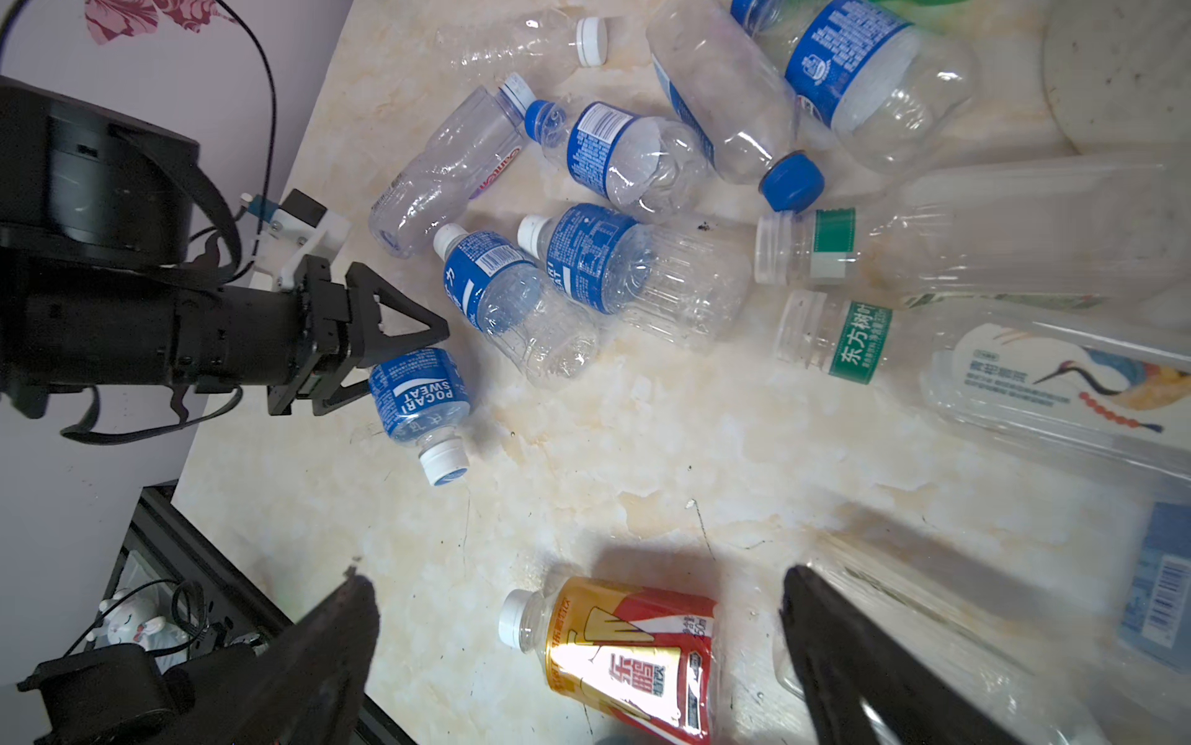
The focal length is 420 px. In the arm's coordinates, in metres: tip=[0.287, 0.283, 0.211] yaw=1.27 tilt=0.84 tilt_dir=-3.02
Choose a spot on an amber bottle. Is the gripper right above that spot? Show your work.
Amber bottle: at (631, 650)
Where the gripper would land: (702, 518)
Gap right in the picture: about -0.033 m
Gap up in the picture: about -0.057 m
Picture right, in the arm's axes = (cos(yaw), sin(yaw)) = (cos(1.27), sin(1.27)) = (0.296, 0.955)
Picture up, in the arm's axes = (-sin(yaw), cos(yaw)) = (-0.955, 0.296)
Move = gap right * picture right + gap up * picture up = -0.033 * (0.296, 0.955) + (-0.057) * (-0.955, 0.296) = (0.045, -0.048) m
Target = tip + move = (0.287, 0.283) + (0.045, -0.048) = (0.332, 0.235) m
Distance to move = sqrt(0.045^2 + (-0.048)^2) = 0.066 m
Lined up (within 0.02 m)? 0.066 >= 0.02, so no
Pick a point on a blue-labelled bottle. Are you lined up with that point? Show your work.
Blue-labelled bottle: at (419, 396)
Where the gripper would land: (702, 518)
Gap right in the picture: about -0.173 m
Gap up in the picture: about 0.076 m
Picture right, in the arm's axes = (cos(yaw), sin(yaw)) = (cos(1.27), sin(1.27)) = (0.296, 0.955)
Picture up, in the arm's axes = (-sin(yaw), cos(yaw)) = (-0.955, 0.296)
Move = gap right * picture right + gap up * picture up = -0.173 * (0.296, 0.955) + 0.076 * (-0.955, 0.296) = (-0.124, -0.143) m
Target = tip + move = (0.287, 0.283) + (-0.124, -0.143) = (0.163, 0.140) m
Distance to move = sqrt((-0.124)^2 + (-0.143)^2) = 0.189 m
Lined up (within 0.02 m)? 0.189 >= 0.02, so no
